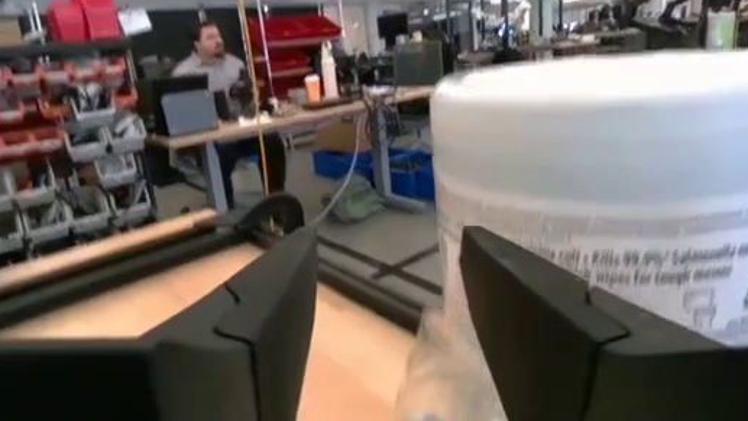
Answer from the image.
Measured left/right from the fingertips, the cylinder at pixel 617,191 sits 57 mm right.
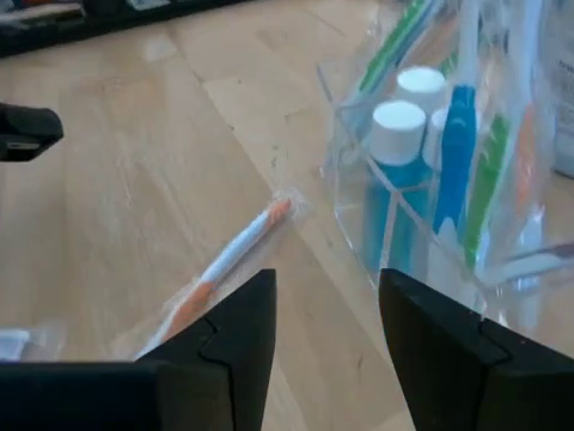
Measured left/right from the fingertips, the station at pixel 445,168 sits 48 mm right.
